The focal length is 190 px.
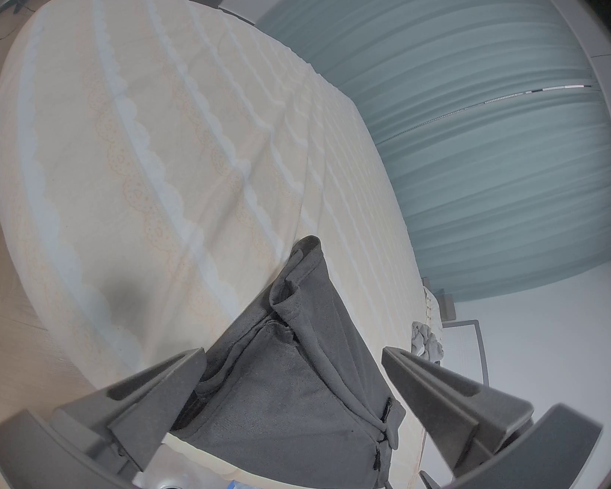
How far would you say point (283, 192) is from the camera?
0.723 ft

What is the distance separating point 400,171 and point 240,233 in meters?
1.56

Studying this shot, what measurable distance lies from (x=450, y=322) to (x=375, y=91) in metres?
2.04

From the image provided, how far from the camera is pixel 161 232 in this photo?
0.10 m

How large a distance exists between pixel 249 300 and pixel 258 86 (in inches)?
12.29

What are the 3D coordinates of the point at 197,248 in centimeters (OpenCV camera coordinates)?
(-7.5, 0.2, 12.3)

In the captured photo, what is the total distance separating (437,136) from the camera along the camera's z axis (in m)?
1.16

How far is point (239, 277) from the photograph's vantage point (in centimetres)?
14.7

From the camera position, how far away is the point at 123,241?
0.273 feet

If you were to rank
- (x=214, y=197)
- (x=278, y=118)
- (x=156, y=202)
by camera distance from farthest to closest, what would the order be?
(x=278, y=118)
(x=214, y=197)
(x=156, y=202)

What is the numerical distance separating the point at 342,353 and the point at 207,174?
0.23 meters

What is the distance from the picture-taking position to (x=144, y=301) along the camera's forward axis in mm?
86

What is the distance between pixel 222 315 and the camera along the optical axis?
0.414 ft

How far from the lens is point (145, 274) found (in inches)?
3.57

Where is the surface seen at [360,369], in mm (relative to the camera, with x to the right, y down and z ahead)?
(83, 178, 240)

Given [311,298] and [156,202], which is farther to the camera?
[311,298]

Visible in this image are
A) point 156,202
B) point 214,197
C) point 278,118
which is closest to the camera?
point 156,202

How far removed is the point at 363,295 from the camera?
1.120 feet

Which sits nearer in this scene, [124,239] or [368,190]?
[124,239]

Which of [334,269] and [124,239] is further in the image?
[334,269]

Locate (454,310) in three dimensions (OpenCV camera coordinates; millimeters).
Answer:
(1446, 600, 1521)

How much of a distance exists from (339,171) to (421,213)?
1363mm

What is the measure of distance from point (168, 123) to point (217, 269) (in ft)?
0.42
